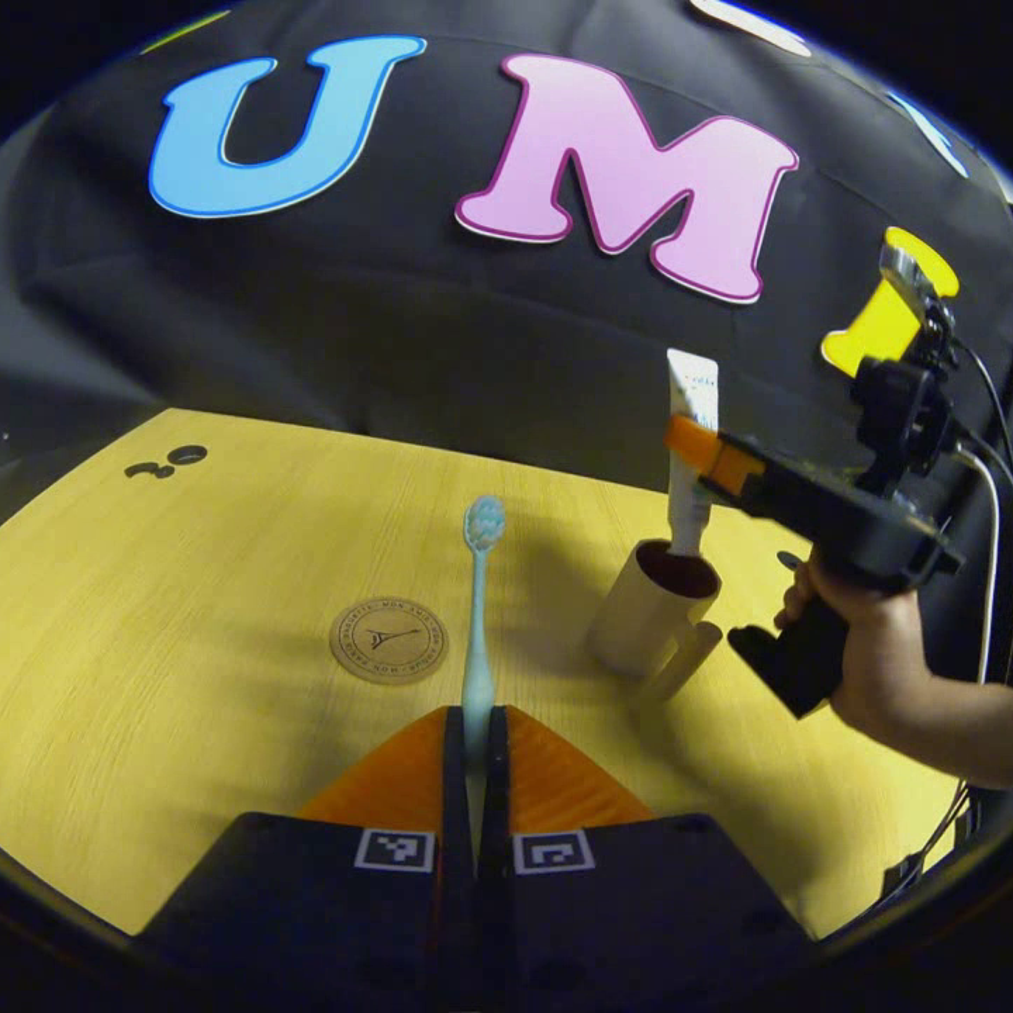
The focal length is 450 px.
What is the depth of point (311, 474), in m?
0.48
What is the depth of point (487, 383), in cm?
50.5
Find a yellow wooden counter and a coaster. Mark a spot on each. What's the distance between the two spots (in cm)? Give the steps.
Yellow wooden counter: pixel (144, 663), depth ≈ 23.4 cm
Coaster: pixel (387, 639), depth ≈ 31.3 cm
Gap across the image ≈ 16.7 cm
Depth gap = 31.3 - 23.4 = 7.9 cm
Straight-line distance = √(gap across the image² + depth gap²) = √(16.7² + 7.9²) = 18.5 cm
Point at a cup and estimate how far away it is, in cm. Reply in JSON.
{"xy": [652, 609], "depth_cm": 28.6}
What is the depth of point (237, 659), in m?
0.26
